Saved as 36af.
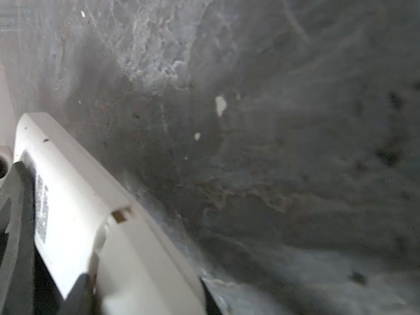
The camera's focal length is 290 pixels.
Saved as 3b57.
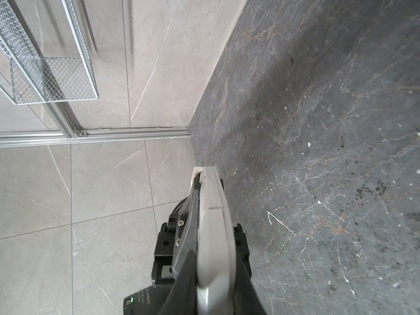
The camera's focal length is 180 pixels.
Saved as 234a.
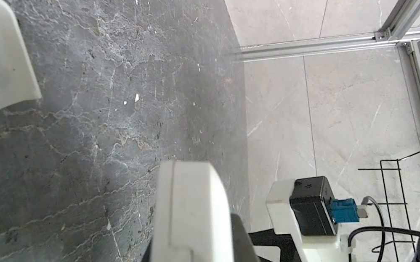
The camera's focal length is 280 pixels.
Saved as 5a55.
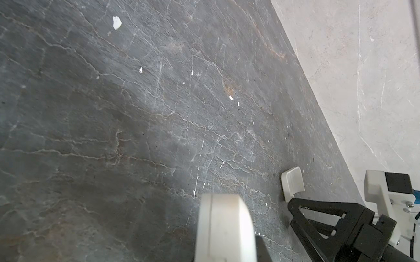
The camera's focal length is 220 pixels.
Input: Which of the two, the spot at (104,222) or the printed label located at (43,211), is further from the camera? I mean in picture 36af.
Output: The printed label located at (43,211).
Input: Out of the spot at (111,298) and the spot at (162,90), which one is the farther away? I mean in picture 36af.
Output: The spot at (162,90).
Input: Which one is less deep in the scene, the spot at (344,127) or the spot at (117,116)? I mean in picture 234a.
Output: The spot at (117,116).
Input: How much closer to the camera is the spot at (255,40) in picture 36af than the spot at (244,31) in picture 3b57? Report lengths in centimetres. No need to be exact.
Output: 28 cm.
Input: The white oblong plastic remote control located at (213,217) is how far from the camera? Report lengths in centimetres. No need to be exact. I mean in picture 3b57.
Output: 9 cm.
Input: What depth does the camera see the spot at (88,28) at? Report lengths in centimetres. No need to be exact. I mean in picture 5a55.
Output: 15 cm.
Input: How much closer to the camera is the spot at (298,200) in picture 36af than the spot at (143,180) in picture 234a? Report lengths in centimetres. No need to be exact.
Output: 13 cm.
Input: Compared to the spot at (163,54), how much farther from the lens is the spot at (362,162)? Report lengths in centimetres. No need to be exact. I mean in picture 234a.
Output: 54 cm.
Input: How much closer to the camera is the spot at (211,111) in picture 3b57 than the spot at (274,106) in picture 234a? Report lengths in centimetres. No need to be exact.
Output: 33 cm.
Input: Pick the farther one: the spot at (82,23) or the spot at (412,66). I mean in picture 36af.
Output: The spot at (82,23).
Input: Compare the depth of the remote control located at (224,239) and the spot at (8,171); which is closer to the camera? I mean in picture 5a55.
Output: The remote control located at (224,239).
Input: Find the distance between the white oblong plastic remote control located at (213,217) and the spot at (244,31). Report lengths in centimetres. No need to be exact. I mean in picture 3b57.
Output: 39 cm.
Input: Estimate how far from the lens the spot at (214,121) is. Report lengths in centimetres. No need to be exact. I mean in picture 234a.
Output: 43 cm.
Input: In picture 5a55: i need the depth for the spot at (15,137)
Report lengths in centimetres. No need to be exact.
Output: 11 cm.
